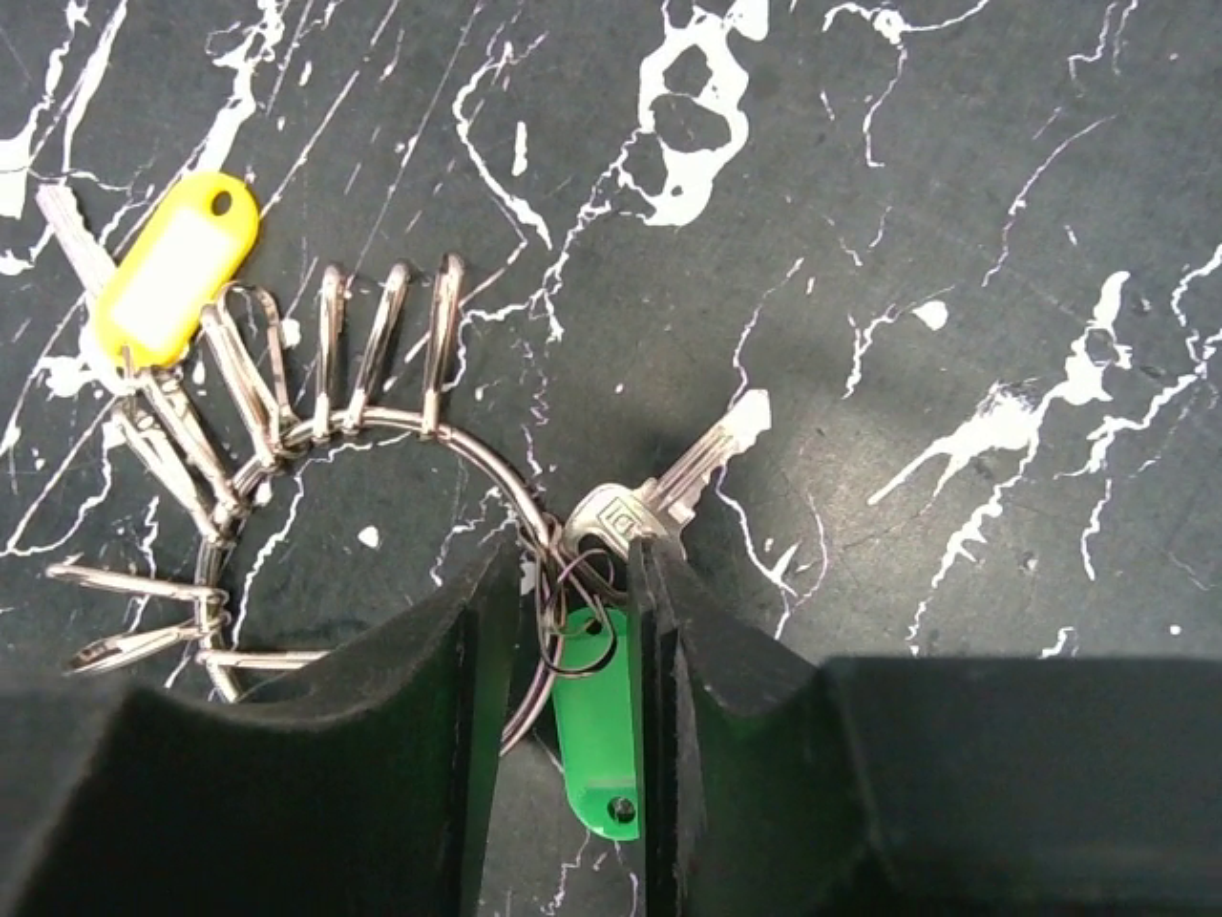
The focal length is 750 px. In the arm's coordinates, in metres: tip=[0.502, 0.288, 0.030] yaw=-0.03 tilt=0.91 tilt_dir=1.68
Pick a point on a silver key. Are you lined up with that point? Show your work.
Silver key: at (617, 514)
Going straight down, the gripper lands at: (578, 547)
Error right in the picture ≈ 0.008 m
Error up in the picture ≈ 0.007 m
Picture right, in the arm's axes = (cos(yaw), sin(yaw)) = (cos(-0.03), sin(-0.03)) = (1.000, -0.030)
Picture up, in the arm's axes = (-sin(yaw), cos(yaw)) = (0.030, 1.000)
Move = error right × picture right + error up × picture up = 0.008 × (1.000, -0.030) + 0.007 × (0.030, 1.000) = (0.008, 0.007) m
Goal = tip + move = (0.502, 0.288) + (0.008, 0.007) = (0.510, 0.295) m
Distance to move = √(0.008² + 0.007²) = 0.011 m
Lined up (within 0.02 m)? 0.011 < 0.02, so yes
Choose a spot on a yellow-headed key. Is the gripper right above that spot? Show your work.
Yellow-headed key: at (201, 230)
Going straight down, the gripper lands at: (578, 547)
Error right in the picture ≈ -0.083 m
Error up in the picture ≈ 0.069 m
Picture right, in the arm's axes = (cos(yaw), sin(yaw)) = (cos(-0.03), sin(-0.03)) = (1.000, -0.030)
Picture up, in the arm's axes = (-sin(yaw), cos(yaw)) = (0.030, 1.000)
Move = error right × picture right + error up × picture up = -0.083 × (1.000, -0.030) + 0.069 × (0.030, 1.000) = (-0.081, 0.071) m
Goal = tip + move = (0.502, 0.288) + (-0.081, 0.071) = (0.421, 0.359) m
Distance to move = √((-0.081)² + 0.071²) = 0.108 m
Lined up (within 0.02 m)? 0.108 ≥ 0.02, so no
